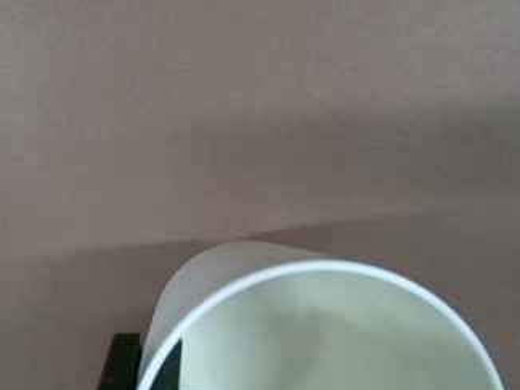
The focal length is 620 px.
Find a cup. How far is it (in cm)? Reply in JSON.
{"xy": [341, 345], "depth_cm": 19.6}
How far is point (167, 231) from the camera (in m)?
0.215
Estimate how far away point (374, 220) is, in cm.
21.5
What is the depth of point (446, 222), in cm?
21.4
